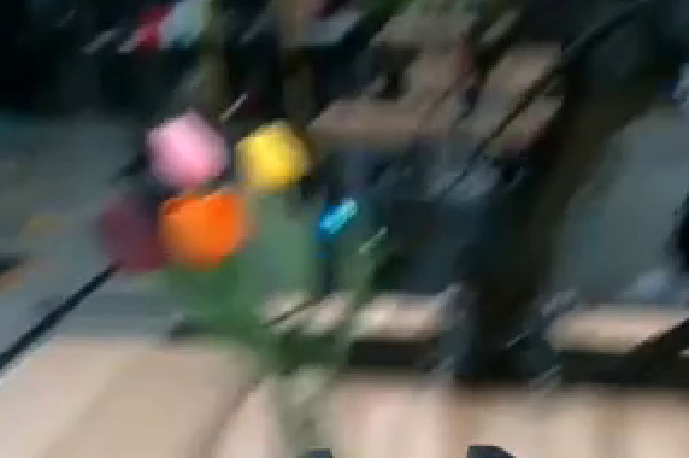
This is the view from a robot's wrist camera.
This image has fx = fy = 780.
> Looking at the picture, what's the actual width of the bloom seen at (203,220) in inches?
around 2.0 inches
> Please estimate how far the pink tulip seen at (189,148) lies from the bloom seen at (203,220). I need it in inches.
around 3.8 inches
